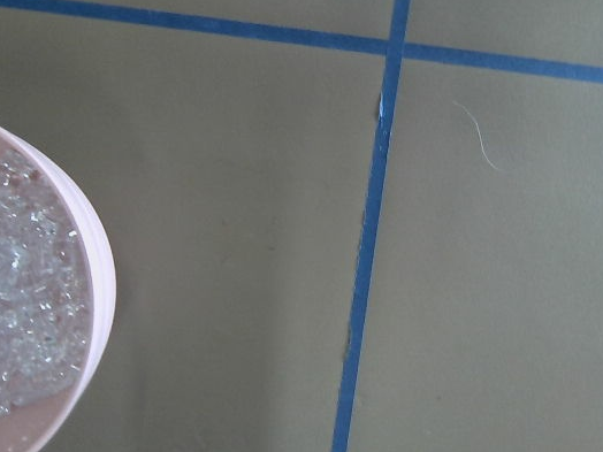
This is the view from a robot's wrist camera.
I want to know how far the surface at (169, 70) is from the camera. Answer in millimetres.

About 351 mm from the camera.

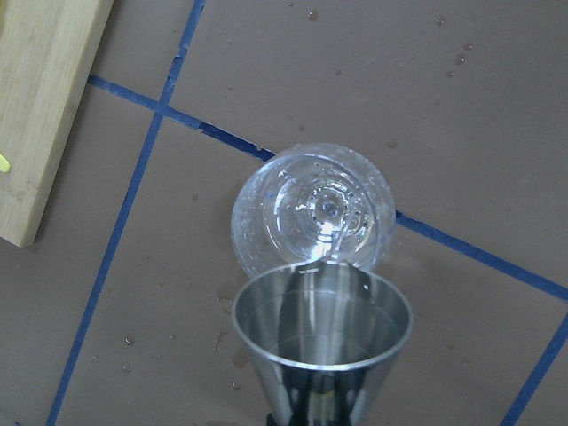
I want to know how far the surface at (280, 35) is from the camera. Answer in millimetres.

About 359 mm from the camera.

